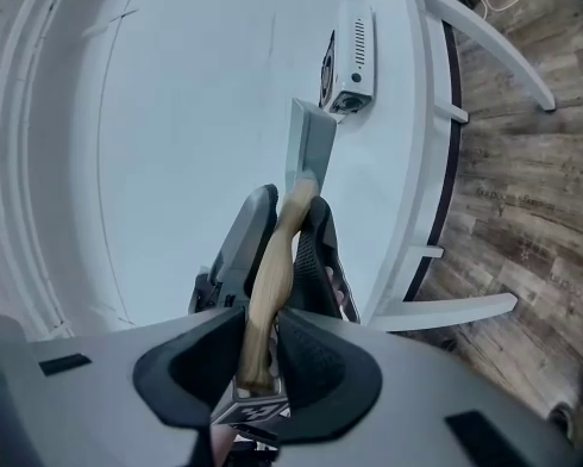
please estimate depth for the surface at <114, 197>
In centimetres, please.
Maybe 84.6 cm.
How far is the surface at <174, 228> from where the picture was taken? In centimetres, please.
Somewhere near 92.5 cm.
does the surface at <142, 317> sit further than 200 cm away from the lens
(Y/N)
N.
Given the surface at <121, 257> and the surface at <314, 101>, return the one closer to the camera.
Looks like the surface at <314, 101>.
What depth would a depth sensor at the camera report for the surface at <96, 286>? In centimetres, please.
About 110.5 cm.
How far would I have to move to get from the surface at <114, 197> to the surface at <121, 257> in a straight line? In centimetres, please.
Around 48.0 cm, point to point.
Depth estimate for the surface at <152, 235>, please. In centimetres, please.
I'd say 94.1 cm.
